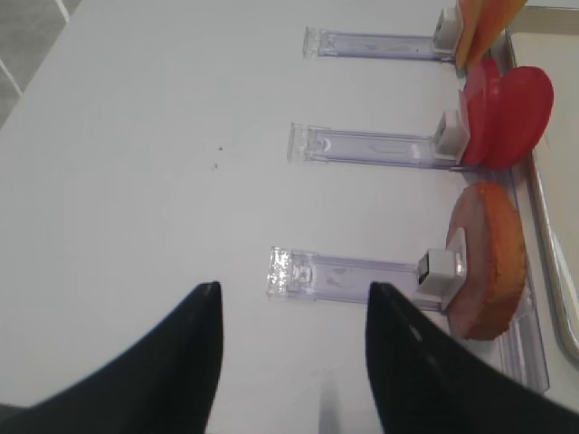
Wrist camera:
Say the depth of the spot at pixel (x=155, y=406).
6.3 cm
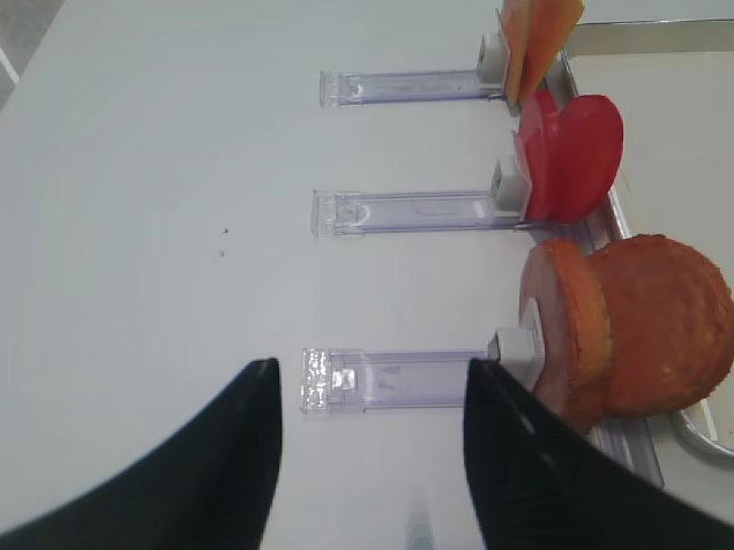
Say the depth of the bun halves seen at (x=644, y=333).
27.5 cm
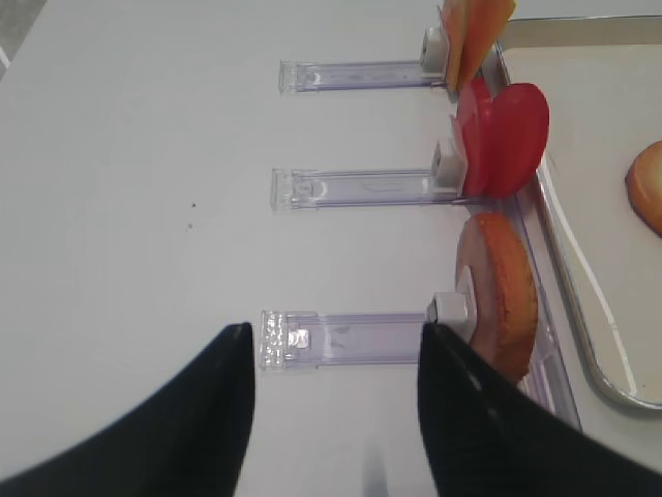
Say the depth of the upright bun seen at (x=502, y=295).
24.0 cm
